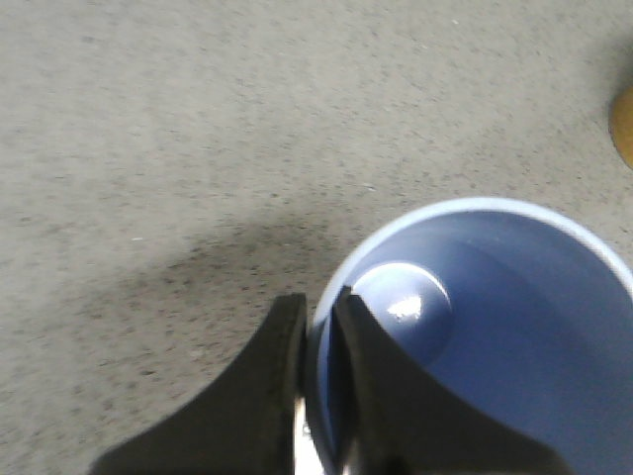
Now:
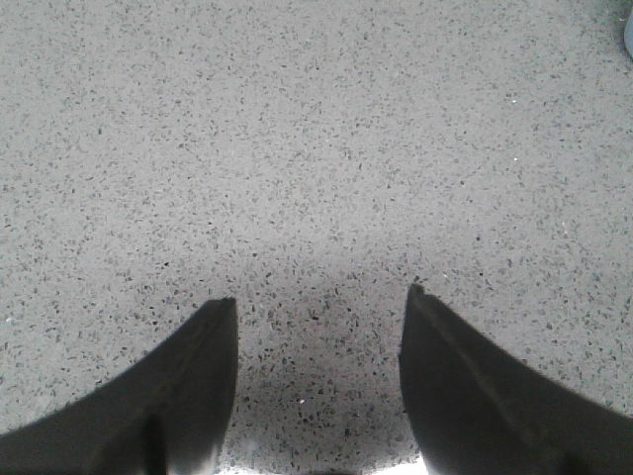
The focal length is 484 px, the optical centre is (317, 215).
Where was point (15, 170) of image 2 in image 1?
out of view
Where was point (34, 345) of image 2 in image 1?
out of view
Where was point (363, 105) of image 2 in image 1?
out of view
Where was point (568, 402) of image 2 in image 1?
on the gripper
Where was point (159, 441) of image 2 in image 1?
on the gripper
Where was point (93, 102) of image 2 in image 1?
out of view
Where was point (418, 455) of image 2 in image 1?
out of view
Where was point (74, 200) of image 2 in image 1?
out of view
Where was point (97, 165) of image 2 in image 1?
out of view
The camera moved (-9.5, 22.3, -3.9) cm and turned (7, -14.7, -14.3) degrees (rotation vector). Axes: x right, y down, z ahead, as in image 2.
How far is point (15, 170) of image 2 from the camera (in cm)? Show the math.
In image 1: out of view, so can't triangulate
Estimated depth ≈ 27.6 cm
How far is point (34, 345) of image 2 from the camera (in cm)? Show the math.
In image 1: out of view, so can't triangulate
Estimated depth ≈ 24.2 cm
